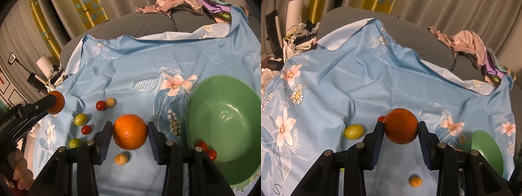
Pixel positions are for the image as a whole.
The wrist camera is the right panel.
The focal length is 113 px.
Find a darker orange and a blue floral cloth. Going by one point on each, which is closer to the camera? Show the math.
Darker orange: pixel (400, 126), depth ≈ 11.0 cm
Blue floral cloth: pixel (359, 79), depth ≈ 35.2 cm
Compare the depths: 11.0 < 35.2
Answer: darker orange
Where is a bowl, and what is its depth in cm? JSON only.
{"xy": [486, 150], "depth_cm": 28.8}
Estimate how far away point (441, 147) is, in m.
0.074
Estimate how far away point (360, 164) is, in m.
0.061
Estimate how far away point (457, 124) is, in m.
0.343
